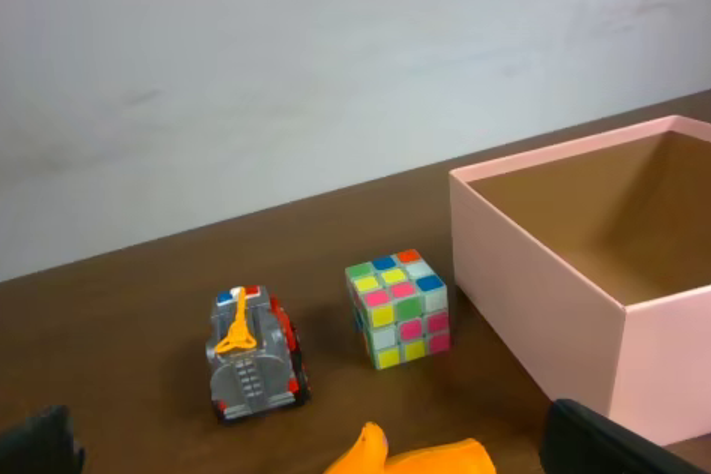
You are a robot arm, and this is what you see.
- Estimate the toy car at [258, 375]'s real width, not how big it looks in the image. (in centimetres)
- 6.1 centimetres
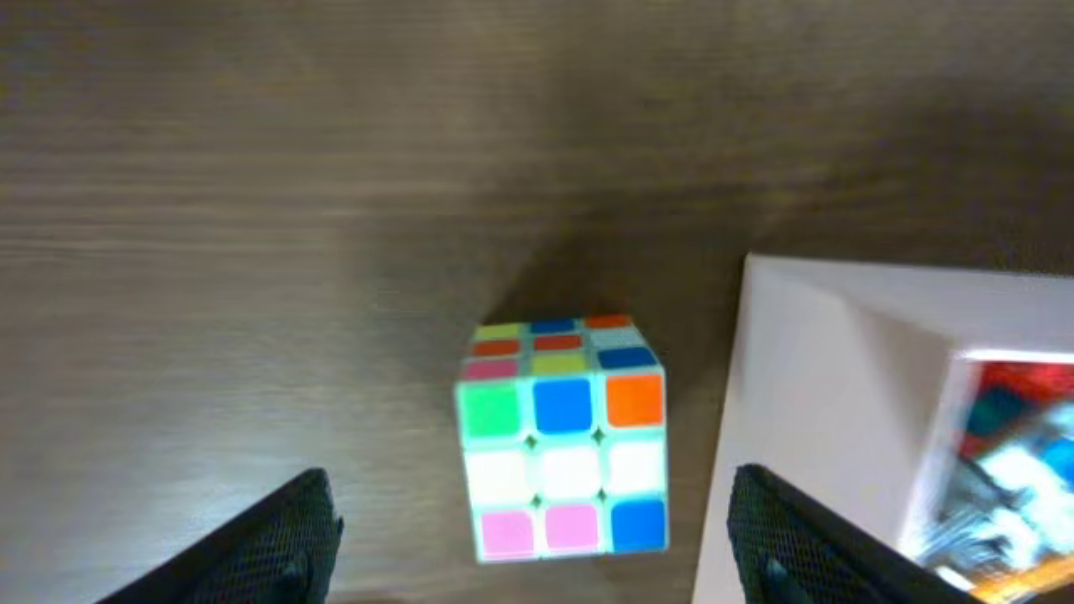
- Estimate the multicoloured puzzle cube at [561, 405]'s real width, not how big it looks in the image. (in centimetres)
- 5.7 centimetres
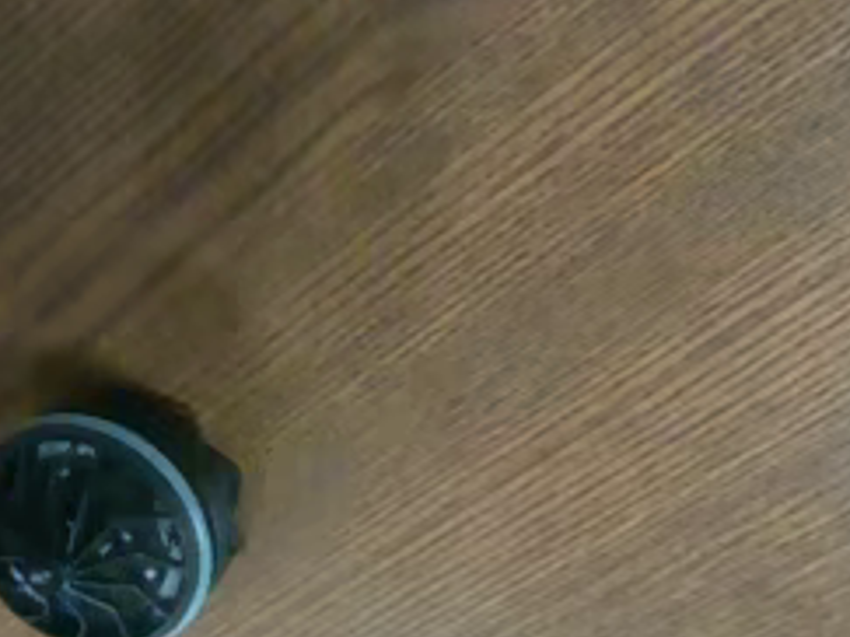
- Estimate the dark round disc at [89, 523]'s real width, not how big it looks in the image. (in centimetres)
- 5.1 centimetres
